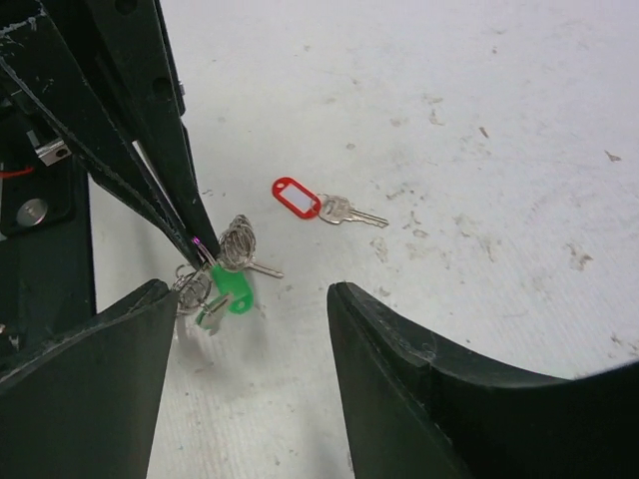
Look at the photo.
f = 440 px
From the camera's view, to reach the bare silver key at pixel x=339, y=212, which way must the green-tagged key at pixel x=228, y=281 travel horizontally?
right

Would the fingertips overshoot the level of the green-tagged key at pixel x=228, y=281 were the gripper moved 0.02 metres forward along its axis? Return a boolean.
False

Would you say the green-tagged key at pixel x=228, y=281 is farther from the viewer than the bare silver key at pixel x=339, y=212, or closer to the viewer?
closer

